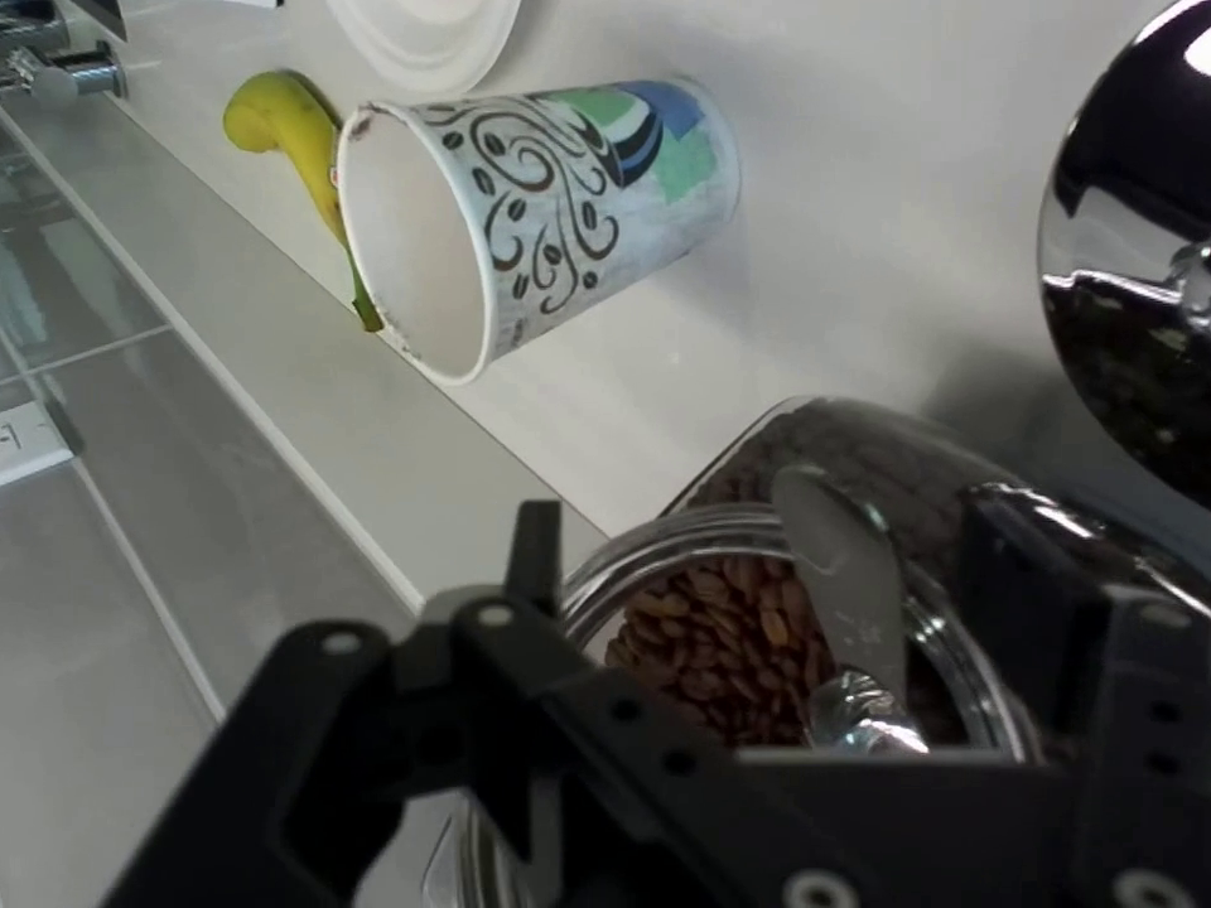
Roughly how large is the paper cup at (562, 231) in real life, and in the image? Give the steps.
Physical span ≈ 12.9 cm
Opposite edges: (350, 248), (729, 218)
Apparent span = √((729 − 350)² + (248 − 218)²) = 380 px
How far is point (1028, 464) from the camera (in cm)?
27.1
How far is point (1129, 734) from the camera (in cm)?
9.0
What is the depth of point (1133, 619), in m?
0.118
